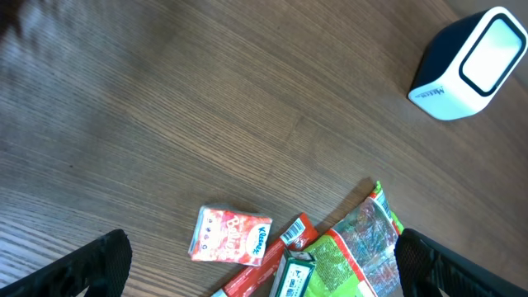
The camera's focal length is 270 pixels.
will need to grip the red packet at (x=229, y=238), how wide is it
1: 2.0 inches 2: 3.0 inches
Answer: 1
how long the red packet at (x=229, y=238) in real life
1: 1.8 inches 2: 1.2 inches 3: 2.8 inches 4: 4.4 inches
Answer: 3
